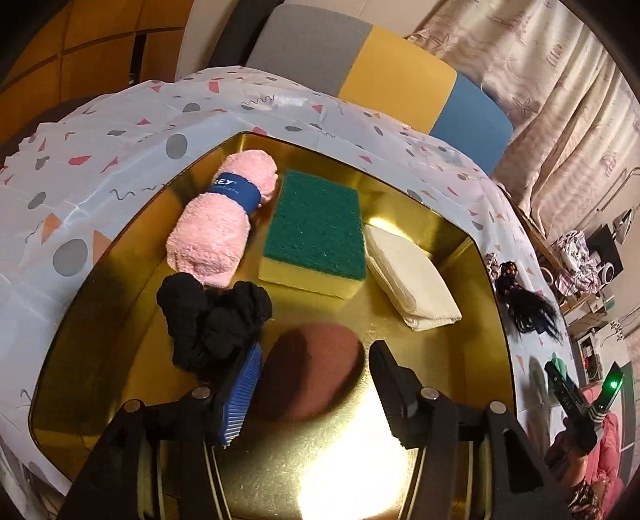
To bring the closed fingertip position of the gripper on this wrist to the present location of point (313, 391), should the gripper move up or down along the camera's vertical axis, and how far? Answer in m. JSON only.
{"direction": "down", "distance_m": 0.033}

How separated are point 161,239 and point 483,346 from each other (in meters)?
0.272

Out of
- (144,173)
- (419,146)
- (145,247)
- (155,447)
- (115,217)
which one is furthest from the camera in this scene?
(419,146)

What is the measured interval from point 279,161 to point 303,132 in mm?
174

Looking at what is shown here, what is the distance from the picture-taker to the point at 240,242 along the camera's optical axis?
0.145 meters

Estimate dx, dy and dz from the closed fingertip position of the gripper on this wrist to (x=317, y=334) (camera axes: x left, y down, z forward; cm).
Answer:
(-0.2, 0.2, 3.1)

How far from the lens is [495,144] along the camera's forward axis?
0.738m

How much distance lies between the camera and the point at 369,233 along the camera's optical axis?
0.217 meters

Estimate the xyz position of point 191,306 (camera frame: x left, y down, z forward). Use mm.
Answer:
(59, 13, 107)

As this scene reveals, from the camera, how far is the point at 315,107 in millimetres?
433

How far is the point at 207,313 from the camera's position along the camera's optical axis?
4.43 inches

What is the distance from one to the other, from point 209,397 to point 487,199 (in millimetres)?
724

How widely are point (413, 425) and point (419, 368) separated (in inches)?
4.91

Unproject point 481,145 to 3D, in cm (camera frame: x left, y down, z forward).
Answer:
(-71.5, -57.2, 75.2)

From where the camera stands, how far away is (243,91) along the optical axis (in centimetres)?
37.2

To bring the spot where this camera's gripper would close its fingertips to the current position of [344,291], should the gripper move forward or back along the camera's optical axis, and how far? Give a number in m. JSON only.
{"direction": "forward", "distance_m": 0.042}

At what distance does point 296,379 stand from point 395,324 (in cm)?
9.6

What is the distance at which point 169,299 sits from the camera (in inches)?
4.10

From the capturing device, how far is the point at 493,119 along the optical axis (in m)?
0.669

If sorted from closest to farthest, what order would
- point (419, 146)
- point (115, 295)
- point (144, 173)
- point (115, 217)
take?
1. point (115, 295)
2. point (115, 217)
3. point (144, 173)
4. point (419, 146)

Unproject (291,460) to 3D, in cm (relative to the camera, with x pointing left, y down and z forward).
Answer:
(1.3, 10.2, 11.1)

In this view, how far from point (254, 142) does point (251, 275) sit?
0.133 m

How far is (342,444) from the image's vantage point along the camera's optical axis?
0.410 ft

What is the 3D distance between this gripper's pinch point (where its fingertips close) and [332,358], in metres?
0.033

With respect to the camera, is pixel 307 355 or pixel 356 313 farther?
pixel 356 313

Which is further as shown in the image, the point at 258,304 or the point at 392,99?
the point at 392,99

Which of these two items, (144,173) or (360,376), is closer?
(360,376)
